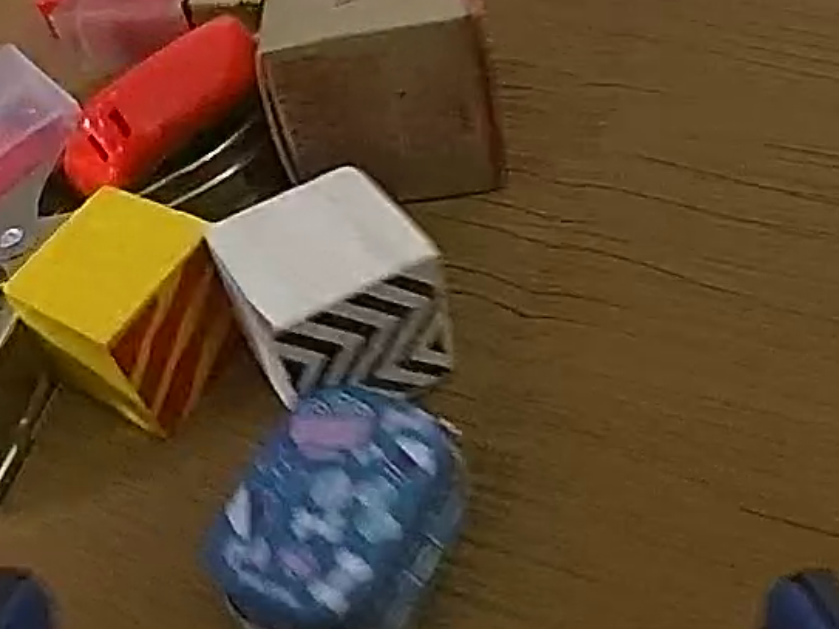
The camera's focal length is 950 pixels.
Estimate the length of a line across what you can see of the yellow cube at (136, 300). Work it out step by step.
Physical size ≈ 3.7 cm
Edges: (47, 240), (221, 357)
Size in the image = √((221 - 47)² + (357 - 240)²) = 210 px
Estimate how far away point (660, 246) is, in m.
0.179
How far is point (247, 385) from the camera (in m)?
0.174
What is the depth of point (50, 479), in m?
0.169
